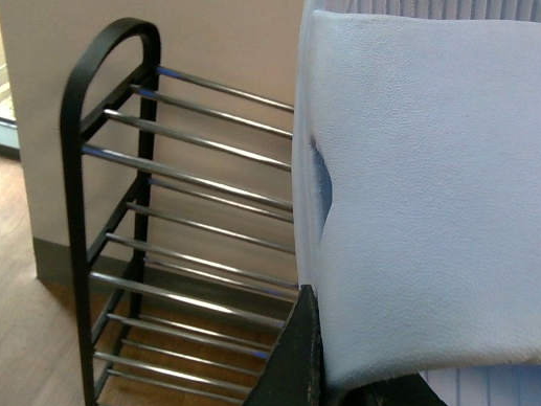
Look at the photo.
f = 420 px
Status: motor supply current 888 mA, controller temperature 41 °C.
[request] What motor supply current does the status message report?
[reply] 888 mA
[request] Given the pale blue slide located at [463, 189] and point [261, 94], return the one closer to the camera.
[reply] the pale blue slide located at [463, 189]
[request] From where this photo was taken, how far away is point [464, 358] (inches)?
[reply] 2.3 inches
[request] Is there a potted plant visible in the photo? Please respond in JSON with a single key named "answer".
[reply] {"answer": "no"}
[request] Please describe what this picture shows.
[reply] The picture shows a pale blue, leathery-textured item close to the camera, with a black-framed rack of shiny metal bars standing beside a plain wall behind it.
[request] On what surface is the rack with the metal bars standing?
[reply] A brown, wood-look floor
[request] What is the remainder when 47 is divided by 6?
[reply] The remainder is 5.
